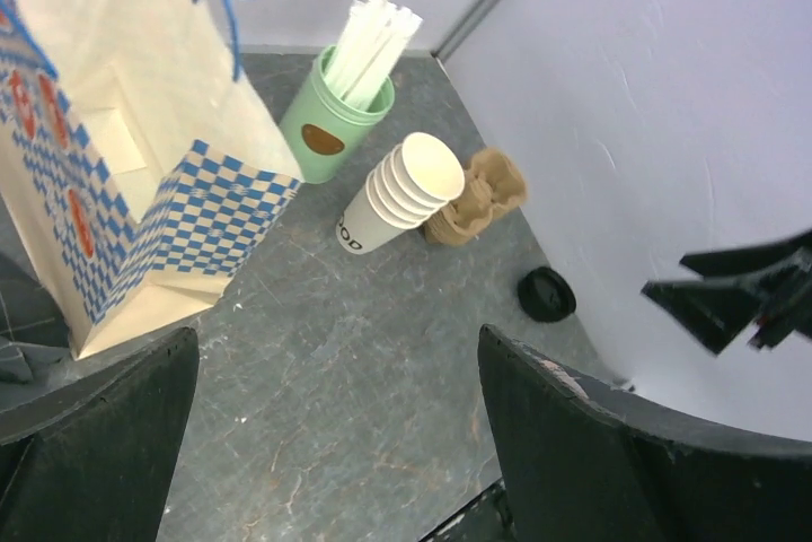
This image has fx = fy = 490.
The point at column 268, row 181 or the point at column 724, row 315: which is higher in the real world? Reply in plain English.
The point at column 724, row 315 is higher.
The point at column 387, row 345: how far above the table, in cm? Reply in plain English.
Its height is 0.0 centimetres.
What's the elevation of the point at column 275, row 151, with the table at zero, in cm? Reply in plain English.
It's 26.9 centimetres up.
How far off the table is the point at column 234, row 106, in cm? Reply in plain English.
Its height is 25.2 centimetres.
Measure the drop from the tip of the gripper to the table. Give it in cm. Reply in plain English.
The tips are 40.0 centimetres up.
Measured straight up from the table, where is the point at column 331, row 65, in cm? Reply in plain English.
Its height is 14.1 centimetres.
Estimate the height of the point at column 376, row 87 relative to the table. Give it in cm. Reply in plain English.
It's 14.9 centimetres up.
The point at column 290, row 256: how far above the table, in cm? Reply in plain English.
It's 0.0 centimetres up.
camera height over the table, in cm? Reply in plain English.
It's 52.7 centimetres up.
